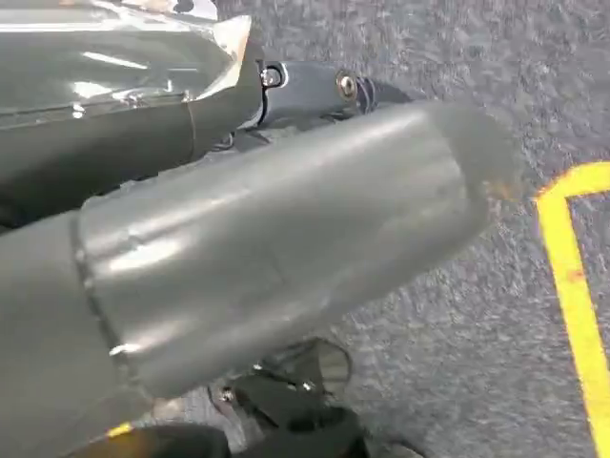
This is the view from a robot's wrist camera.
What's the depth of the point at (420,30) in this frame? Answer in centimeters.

40.5 cm

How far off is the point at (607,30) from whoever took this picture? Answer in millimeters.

381 mm

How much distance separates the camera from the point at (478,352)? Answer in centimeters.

39.3 cm

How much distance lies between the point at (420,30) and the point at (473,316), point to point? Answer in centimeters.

29.3 cm

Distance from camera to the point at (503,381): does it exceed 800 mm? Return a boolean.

False

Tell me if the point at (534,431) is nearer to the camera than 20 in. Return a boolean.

True

